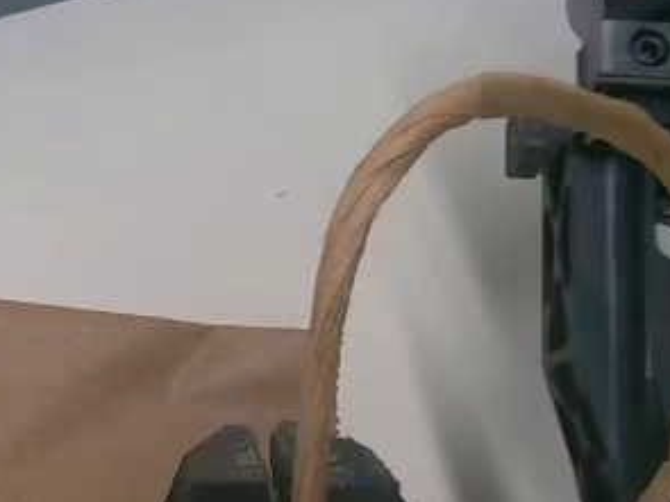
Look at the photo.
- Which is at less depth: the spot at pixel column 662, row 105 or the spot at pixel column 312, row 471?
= spot at pixel column 312, row 471
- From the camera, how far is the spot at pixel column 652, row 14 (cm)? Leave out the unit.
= 15.1
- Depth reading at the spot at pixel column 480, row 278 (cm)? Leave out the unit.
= 27.1
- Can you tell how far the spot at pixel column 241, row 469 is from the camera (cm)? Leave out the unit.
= 7.8
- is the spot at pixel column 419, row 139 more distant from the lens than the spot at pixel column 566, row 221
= no
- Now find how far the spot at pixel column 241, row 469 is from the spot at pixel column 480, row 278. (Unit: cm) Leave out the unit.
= 20.0
